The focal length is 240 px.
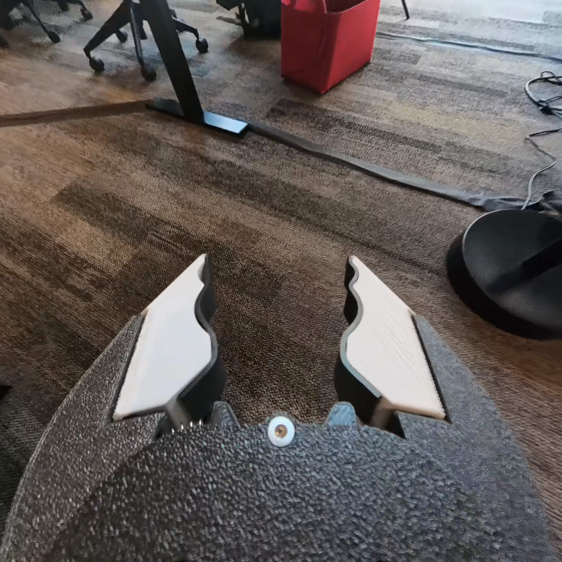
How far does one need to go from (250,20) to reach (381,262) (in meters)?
1.753

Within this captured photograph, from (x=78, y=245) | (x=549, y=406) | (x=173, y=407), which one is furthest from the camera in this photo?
(x=78, y=245)

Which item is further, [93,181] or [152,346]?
[93,181]

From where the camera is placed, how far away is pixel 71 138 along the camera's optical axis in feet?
3.691

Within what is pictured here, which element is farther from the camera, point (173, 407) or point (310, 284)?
point (310, 284)

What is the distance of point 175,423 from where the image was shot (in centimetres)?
6.3

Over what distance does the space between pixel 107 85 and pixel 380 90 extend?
149.0 centimetres

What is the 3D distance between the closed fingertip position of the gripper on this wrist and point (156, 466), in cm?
12.0

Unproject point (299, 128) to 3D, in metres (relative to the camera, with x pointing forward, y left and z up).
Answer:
(1.058, -0.081, 0.685)

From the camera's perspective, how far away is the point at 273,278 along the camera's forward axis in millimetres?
736

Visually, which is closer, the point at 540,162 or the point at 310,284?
the point at 310,284

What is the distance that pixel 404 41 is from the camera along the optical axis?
53.56 inches

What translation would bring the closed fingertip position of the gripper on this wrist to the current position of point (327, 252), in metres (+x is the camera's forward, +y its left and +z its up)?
(0.615, -0.150, 0.077)

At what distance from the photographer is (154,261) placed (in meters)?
0.788

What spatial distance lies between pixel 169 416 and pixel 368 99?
146.4cm

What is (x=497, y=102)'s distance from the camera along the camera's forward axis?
1.064m

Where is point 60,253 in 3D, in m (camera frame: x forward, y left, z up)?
(0.825, 0.773, 0.098)

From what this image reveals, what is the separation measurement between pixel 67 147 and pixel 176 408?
155.6cm

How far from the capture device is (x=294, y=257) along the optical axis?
76.5 cm

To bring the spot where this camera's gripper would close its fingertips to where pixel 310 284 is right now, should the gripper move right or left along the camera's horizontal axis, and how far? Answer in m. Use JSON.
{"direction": "right", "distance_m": 0.090}

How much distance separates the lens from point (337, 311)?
2.226ft

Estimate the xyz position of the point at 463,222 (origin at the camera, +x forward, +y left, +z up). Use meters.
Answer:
(0.790, -0.611, 0.197)

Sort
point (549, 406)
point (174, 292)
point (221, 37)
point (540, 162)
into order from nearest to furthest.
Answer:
point (174, 292), point (549, 406), point (540, 162), point (221, 37)

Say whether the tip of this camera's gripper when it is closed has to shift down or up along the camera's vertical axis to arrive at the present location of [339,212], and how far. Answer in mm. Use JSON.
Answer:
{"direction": "up", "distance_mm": 229}

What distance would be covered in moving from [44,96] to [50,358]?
5.166 feet

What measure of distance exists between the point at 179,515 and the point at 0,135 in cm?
194.8

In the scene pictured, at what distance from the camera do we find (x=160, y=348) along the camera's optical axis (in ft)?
0.249
